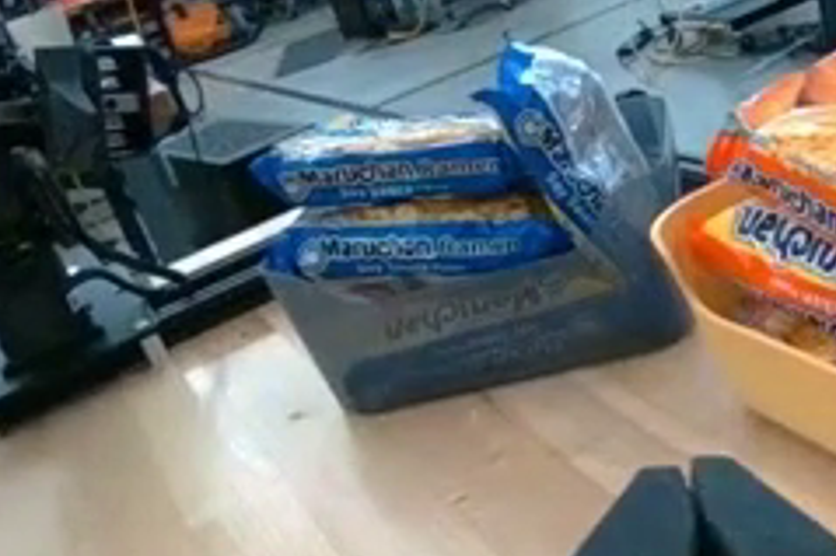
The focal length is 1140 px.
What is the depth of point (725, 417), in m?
0.444
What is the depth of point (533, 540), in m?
0.406
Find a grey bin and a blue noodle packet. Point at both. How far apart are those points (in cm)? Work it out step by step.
Grey bin: at (445, 337), depth ≈ 52.9 cm
Blue noodle packet: at (362, 159), depth ≈ 52.0 cm
Offset across the image ≈ 9.0 cm
Depth offset = 52.9 − 52.0 = 0.9 cm
Straight-line distance = √(offset across the image² + depth offset²) = √(9.0² + 0.9²) = 9.0 cm
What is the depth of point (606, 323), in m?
0.519
